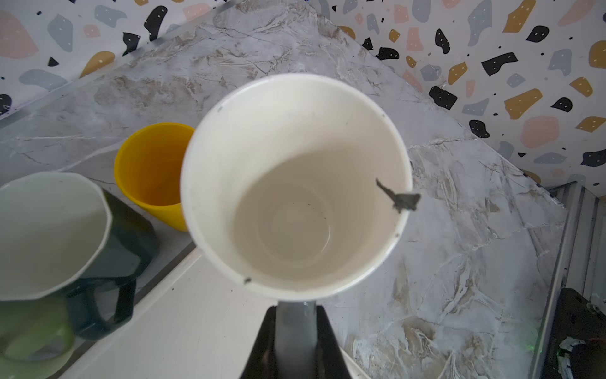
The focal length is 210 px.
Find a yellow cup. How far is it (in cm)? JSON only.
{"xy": [148, 163], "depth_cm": 21.3}
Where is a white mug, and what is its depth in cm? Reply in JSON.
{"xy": [285, 128], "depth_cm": 10.4}
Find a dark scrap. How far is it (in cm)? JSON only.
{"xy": [405, 200], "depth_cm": 7.0}
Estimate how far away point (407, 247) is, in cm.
30.8
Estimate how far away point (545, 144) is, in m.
0.408
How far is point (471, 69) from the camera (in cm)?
40.6
